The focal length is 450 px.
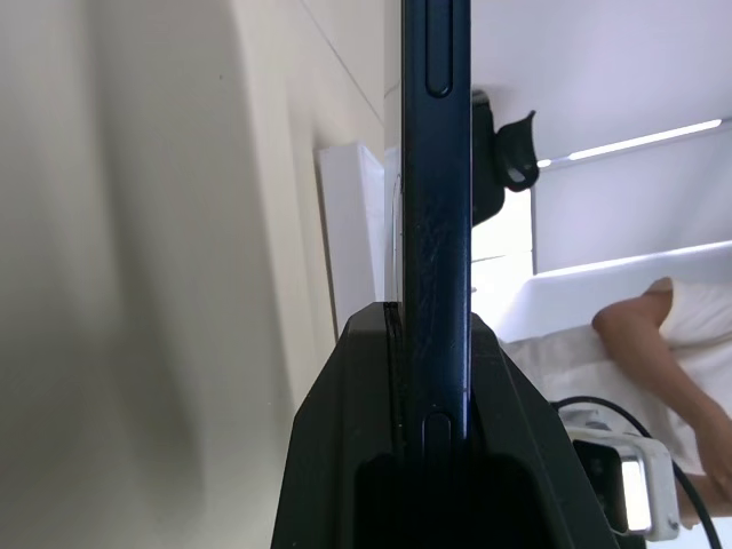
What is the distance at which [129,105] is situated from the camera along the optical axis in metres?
0.133

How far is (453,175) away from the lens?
62 millimetres

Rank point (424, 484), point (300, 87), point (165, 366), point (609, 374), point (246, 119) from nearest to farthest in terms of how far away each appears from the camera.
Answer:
point (424, 484)
point (165, 366)
point (246, 119)
point (300, 87)
point (609, 374)

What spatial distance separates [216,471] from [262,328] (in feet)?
0.192

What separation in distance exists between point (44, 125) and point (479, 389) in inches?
4.48

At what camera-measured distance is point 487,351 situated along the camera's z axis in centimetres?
7.5

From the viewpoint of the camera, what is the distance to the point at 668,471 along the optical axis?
0.738 feet

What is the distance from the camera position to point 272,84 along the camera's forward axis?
0.229 m

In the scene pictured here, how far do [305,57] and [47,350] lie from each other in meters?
0.245

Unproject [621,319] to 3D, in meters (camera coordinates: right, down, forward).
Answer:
(0.482, 0.084, 0.848)

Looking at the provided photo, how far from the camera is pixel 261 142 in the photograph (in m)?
0.207

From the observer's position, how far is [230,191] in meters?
0.177

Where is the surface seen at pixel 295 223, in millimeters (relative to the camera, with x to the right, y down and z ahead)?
(-37, -27, 230)

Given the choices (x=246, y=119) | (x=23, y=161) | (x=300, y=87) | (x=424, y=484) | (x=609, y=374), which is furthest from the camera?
(x=609, y=374)

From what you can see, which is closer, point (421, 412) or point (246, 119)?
point (421, 412)

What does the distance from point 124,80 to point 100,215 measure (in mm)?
46

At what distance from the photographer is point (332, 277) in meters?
0.274

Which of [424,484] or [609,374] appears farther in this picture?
[609,374]

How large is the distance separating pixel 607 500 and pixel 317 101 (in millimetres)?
284

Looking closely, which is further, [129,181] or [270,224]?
[270,224]

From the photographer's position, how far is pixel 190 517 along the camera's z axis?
12.5 centimetres

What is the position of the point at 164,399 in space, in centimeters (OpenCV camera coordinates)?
(-5.7, 3.5, 12.5)

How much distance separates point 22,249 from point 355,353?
7.7 cm
